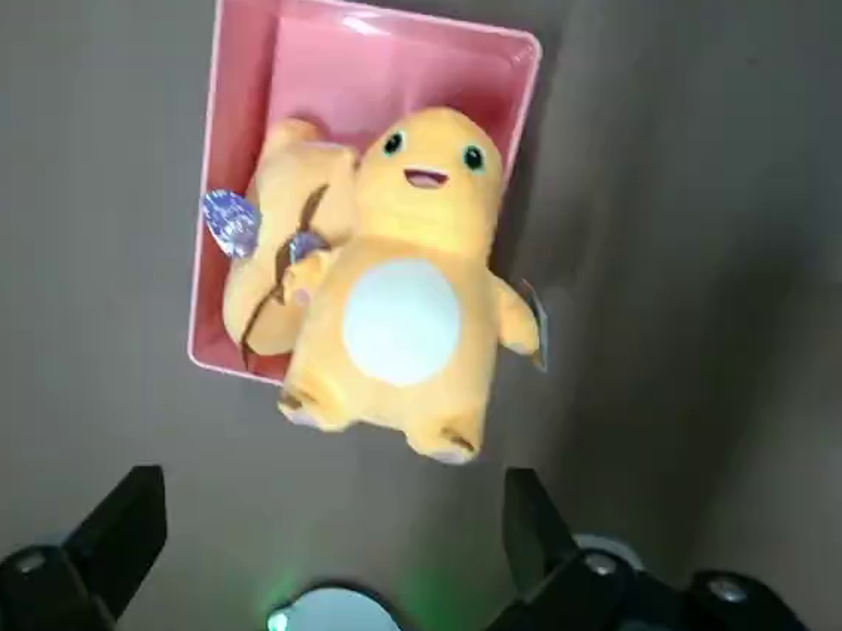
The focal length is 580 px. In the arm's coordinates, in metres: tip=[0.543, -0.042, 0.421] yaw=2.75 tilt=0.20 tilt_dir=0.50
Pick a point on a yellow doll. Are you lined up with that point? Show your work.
Yellow doll: pixel (407, 318)
Where the gripper would land: (408, 266)
Gap right in the picture ≈ 0.002 m
Gap up in the picture ≈ -0.028 m
Picture right, in the arm's axes = (cos(yaw), sin(yaw)) = (cos(2.75), sin(2.75)) = (-0.924, 0.382)
Picture up, in the arm's axes = (-sin(yaw), cos(yaw)) = (-0.382, -0.924)
Move = gap right × picture right + gap up × picture up = 0.002 × (-0.924, 0.382) + (-0.028) × (-0.382, -0.924) = (0.009, 0.027) m
Target = tip + move = (0.543, -0.042) + (0.009, 0.027) = (0.552, -0.015) m
Distance to move = √(0.009² + 0.027²) = 0.028 m
Lined up (within 0.02 m)? 0.028 ≥ 0.02, so no
